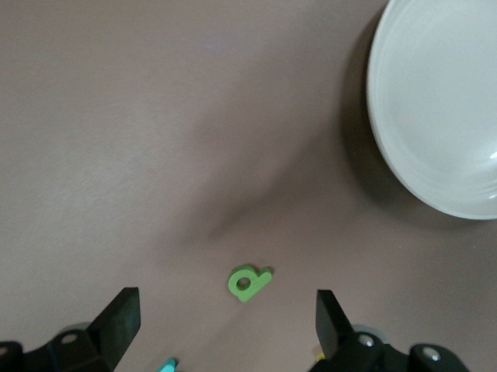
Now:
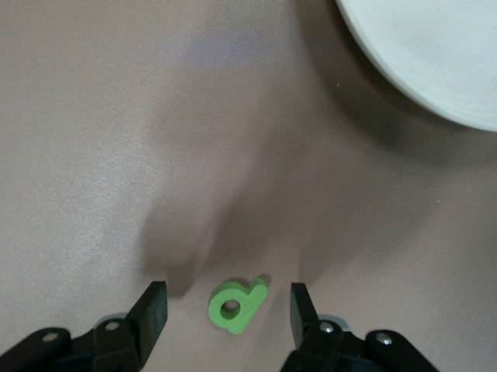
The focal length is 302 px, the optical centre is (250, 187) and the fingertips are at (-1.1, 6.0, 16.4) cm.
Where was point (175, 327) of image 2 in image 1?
[201, 287]
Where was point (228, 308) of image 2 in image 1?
[241, 282]
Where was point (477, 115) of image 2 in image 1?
[432, 195]
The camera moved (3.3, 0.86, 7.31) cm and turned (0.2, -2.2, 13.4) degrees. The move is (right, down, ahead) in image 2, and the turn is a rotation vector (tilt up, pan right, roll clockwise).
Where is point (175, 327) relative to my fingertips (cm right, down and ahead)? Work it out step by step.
Same point in image 1: (201, 287)
Lens distortion: small
Corrected for the turn = (201, 287) rotated by (-0.2, 2.2, -13.4) degrees = (237, 295)
Shift in x = 237 - 175 = 62 px
Pixels from centre = 237 - 250 = -13 px
Depth = (focal length * move right - pixels from centre * move ahead) / shift = (302 * 3.3 - (-13) * 7.31) / 62 = (996.6 - (-95.03)) / 62 = 1091.63 / 62 = 17.6 cm
Right of the camera = (x - centre x) * depth / focal length = (175 - 250) * 17.6 / 302 = -4.4 cm
Down from the camera = (y - centre y) * depth / focal length = (327 - 187) * 17.6 / 302 = 8.2 cm
From the fingertips = (right, down, depth) - fingertips = (-4.4, 8.2, 17.6) - (-1.1, 6.0, 16.4) = (-3.3, 2.2, 1.2) cm
Between the fingers? no
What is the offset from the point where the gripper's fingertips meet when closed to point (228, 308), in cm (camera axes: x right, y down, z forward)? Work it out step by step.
Same point in image 1: (241, 282)
Lens distortion: small
Corrected for the turn = (241, 282) rotated by (-0.2, 2.2, -13.4) degrees = (275, 281)
Shift in x = 275 - 228 = 47 px
Pixels from centre = 275 - 250 = 25 px
Depth = (focal length * move right - pixels from centre * move ahead) / shift = (302 * 3.3 - 25 * 7.31) / 47 = (996.6 - 182.75) / 47 = 813.85 / 47 = 17.3 cm
Right of the camera = (x - centre x) * depth / focal length = (228 - 250) * 17.3 / 302 = -1.3 cm
Down from the camera = (y - centre y) * depth / focal length = (308 - 187) * 17.3 / 302 = 6.9 cm
From the fingertips = (right, down, depth) - fingertips = (-1.3, 6.9, 17.3) - (-1.1, 6.0, 16.4) = (-0.2, 0.9, 0.9) cm
Between the fingers? maybe
